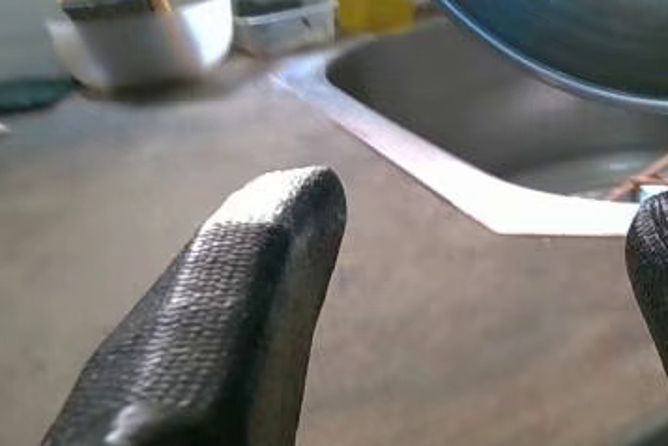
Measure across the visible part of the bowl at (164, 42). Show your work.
Physical size ≈ 12.7 cm
Edge pixels: (61, 59), (233, 31)
Apparent size = √((233 − 61)² + (59 − 31)²) = 174 px
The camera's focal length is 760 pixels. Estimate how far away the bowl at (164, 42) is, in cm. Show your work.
Distance from the camera = focal length × physical size ÷ apparent size = 760 × 12.7 ÷ 174 = 55.5 cm
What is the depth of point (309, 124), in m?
0.441
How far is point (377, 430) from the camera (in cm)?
19.1
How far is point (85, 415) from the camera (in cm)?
5.9
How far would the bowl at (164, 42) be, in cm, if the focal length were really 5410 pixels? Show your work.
Distance from the camera = focal length × physical size ÷ apparent size = 5410 × 12.7 ÷ 174 = 394.9 cm
